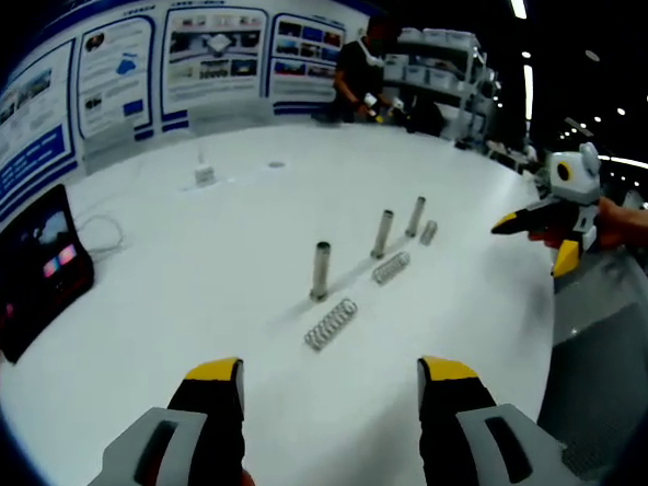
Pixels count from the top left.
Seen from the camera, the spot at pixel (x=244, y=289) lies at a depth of 8 in.
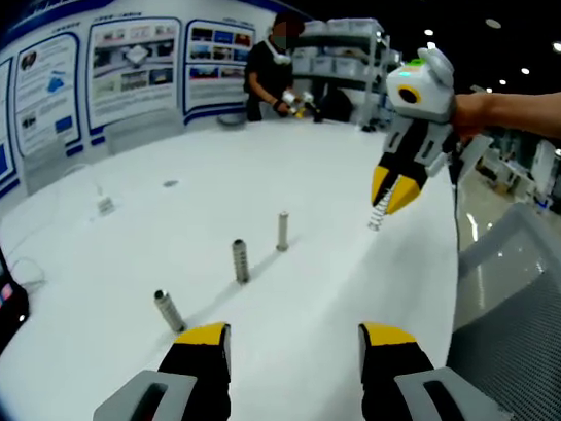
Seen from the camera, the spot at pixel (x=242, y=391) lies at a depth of 5 in.
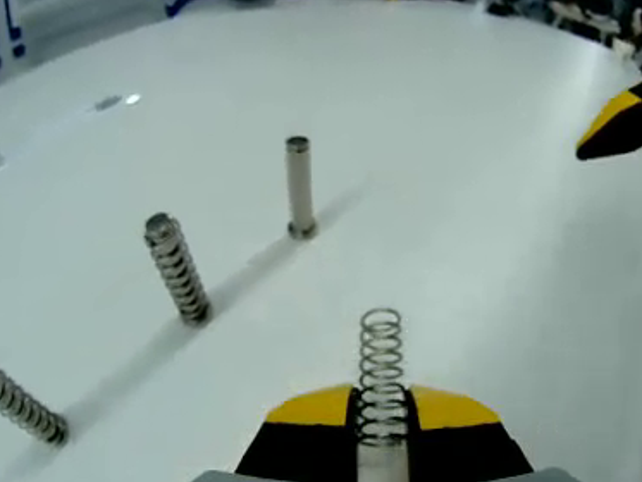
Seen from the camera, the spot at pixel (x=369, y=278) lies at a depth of 7 in.
